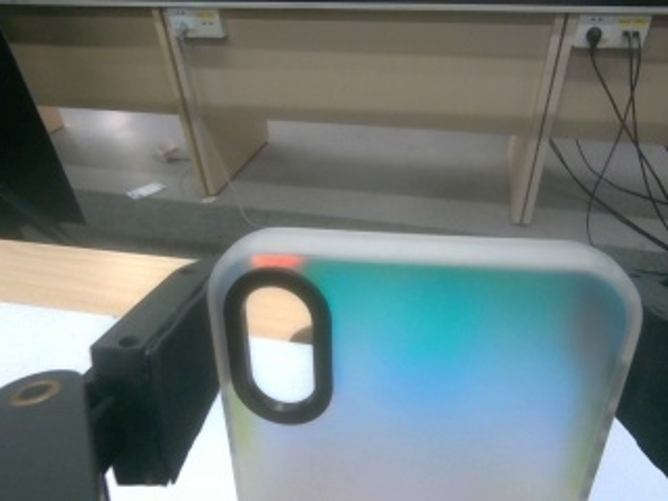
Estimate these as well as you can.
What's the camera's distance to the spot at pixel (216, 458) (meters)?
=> 0.251 meters
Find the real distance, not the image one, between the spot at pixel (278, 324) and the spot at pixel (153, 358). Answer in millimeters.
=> 283 millimeters
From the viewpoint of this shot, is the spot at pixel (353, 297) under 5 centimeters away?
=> no
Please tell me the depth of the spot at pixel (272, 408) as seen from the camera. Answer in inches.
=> 3.3 inches
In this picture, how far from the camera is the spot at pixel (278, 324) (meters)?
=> 0.350 meters
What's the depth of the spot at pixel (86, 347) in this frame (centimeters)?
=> 32.6 centimeters
